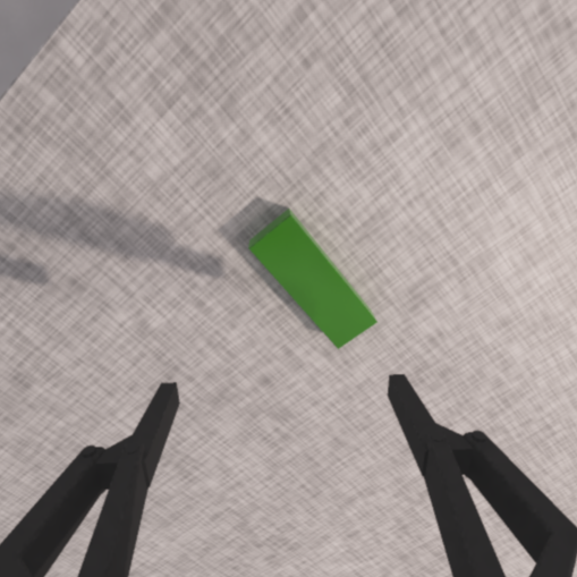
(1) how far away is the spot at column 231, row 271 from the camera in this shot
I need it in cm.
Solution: 24.6
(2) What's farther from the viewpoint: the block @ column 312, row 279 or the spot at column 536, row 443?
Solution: spot at column 536, row 443
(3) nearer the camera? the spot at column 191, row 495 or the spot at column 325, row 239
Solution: spot at column 325, row 239
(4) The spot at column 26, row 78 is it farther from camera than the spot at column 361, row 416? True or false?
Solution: false
